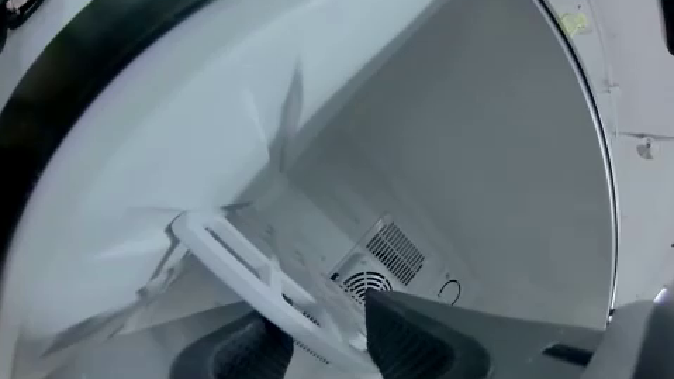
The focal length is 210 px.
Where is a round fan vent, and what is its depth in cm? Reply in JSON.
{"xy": [359, 282], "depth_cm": 22.8}
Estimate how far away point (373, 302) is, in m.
0.088
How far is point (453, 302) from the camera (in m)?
0.273
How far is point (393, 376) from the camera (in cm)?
7.1
